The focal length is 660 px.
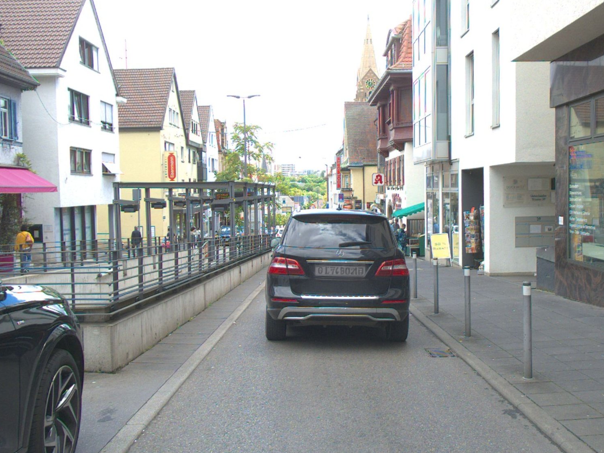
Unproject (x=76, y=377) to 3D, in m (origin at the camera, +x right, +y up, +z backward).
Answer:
(-1.34, -0.86, -3.99)

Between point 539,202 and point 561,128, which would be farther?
point 539,202

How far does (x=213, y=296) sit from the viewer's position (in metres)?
12.6

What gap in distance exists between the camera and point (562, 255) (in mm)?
12581

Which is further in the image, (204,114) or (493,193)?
(204,114)

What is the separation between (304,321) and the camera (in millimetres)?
8237

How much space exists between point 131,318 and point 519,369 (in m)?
4.20

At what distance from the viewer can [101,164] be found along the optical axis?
3611 cm

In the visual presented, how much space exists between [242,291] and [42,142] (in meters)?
19.2

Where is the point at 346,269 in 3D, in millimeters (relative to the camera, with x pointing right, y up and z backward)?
(549, -503, -8024)

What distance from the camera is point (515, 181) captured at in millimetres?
17811

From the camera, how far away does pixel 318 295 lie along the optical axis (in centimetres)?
804

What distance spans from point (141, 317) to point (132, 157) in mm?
44939

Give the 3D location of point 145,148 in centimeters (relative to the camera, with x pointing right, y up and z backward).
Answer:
(-1189, 565, -5061)

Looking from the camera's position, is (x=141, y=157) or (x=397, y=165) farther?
(x=141, y=157)

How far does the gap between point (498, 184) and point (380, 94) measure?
2159 centimetres

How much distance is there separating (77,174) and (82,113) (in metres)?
3.21

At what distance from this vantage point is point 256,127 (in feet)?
120

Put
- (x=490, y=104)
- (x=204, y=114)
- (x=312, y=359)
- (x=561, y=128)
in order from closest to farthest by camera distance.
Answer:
1. (x=312, y=359)
2. (x=561, y=128)
3. (x=490, y=104)
4. (x=204, y=114)

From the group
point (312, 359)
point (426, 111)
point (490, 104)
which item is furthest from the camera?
point (426, 111)

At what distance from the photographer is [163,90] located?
5360cm

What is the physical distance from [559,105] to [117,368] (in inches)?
377

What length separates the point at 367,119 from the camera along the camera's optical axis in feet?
237
